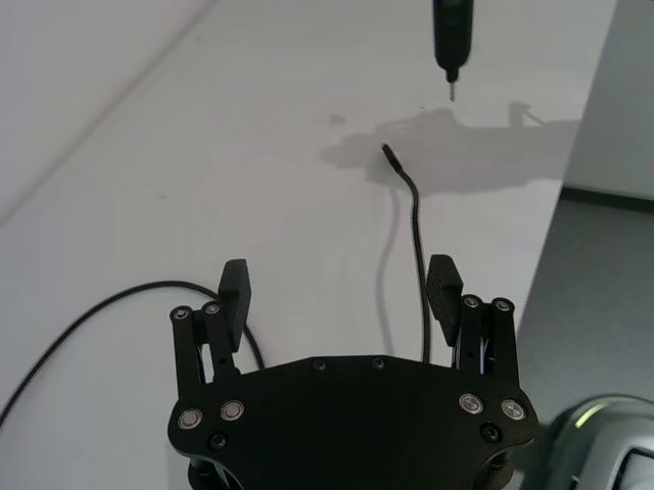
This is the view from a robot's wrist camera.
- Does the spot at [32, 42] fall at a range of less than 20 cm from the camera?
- No
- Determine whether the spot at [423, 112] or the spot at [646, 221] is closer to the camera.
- The spot at [423, 112]
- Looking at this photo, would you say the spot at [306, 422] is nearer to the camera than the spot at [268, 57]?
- Yes
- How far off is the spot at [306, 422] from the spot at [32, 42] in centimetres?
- About 47.9 cm
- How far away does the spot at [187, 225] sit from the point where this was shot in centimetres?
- About 36.4 cm
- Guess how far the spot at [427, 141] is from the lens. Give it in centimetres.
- About 37.6 cm
